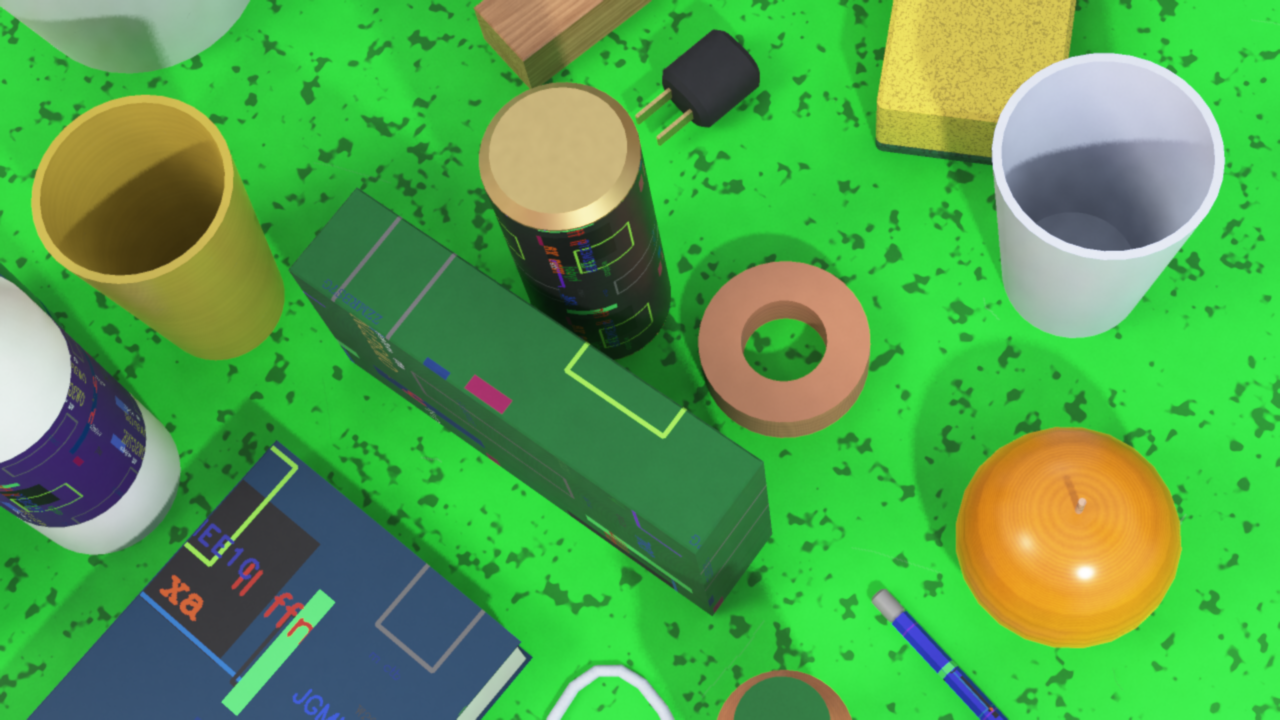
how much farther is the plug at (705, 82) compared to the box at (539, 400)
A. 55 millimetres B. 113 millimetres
B
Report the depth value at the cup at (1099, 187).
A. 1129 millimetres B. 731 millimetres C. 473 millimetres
B
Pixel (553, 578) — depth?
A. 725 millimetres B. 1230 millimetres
A
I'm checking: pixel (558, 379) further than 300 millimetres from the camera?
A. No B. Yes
B
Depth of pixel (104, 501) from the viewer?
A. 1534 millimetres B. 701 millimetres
B
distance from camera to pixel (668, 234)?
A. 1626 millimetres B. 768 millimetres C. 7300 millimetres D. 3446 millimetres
B
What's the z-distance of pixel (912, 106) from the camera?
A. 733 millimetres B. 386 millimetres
A
